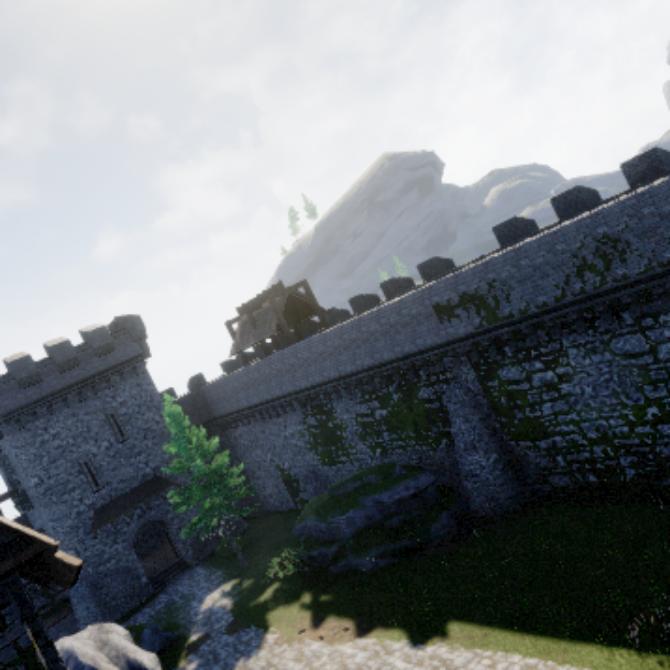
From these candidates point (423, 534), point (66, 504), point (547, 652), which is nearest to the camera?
point (547, 652)

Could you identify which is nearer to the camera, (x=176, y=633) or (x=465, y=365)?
(x=465, y=365)

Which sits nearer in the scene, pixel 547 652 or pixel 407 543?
pixel 547 652

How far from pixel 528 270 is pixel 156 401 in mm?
27783

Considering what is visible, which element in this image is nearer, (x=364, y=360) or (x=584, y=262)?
(x=584, y=262)

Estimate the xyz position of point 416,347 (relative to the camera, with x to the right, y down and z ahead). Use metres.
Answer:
(3.64, 0.62, 27.68)

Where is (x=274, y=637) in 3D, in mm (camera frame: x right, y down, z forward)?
(-2566, 12506, 24378)

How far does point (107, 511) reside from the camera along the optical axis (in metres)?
36.9

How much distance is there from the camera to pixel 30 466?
35.2 meters

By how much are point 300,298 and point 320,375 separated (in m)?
5.95

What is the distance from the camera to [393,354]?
94.8ft

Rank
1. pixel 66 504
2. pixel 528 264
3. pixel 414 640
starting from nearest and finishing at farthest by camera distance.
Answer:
pixel 414 640 < pixel 528 264 < pixel 66 504

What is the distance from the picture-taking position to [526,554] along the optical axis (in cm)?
2212

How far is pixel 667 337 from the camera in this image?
20368 mm

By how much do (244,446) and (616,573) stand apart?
29958 millimetres

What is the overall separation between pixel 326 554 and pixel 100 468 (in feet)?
57.4

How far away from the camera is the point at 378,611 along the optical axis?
22912 millimetres

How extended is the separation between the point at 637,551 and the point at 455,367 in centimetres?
1027

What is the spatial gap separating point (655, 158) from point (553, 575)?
1497 cm

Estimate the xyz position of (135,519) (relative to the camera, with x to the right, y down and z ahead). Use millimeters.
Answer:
(-13062, 12087, 38088)

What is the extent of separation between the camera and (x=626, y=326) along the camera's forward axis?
69.5 ft

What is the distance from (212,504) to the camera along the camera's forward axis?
1287 inches

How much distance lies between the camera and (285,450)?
132 feet
